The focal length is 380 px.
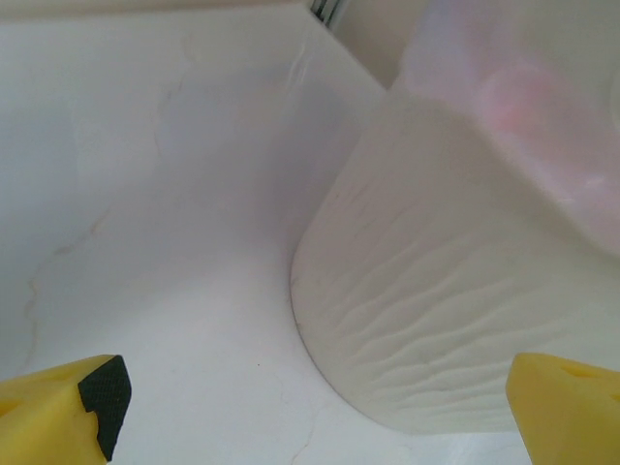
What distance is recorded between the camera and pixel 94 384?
81 mm

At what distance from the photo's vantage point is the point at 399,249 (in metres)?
0.18

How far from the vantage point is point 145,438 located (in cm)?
22.2

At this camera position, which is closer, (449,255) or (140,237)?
(449,255)

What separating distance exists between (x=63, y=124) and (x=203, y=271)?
168 millimetres

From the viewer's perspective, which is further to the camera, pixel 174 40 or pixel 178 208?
pixel 174 40

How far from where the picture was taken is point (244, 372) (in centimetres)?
26.5

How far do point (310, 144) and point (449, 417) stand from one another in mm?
292

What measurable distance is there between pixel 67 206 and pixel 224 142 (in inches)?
5.82

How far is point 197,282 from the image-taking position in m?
0.28

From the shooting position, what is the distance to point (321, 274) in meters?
0.26

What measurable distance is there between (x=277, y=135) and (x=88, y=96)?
0.18 metres

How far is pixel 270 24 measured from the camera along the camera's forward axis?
508 mm

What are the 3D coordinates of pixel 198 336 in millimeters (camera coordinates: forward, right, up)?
(265, -78, -73)

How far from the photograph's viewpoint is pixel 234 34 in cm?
46.3

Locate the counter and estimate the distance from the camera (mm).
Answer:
(146, 243), 284 mm

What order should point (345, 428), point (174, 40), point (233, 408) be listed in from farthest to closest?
point (174, 40), point (345, 428), point (233, 408)

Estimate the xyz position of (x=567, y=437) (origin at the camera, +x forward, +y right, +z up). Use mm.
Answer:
(74, 50, -40)
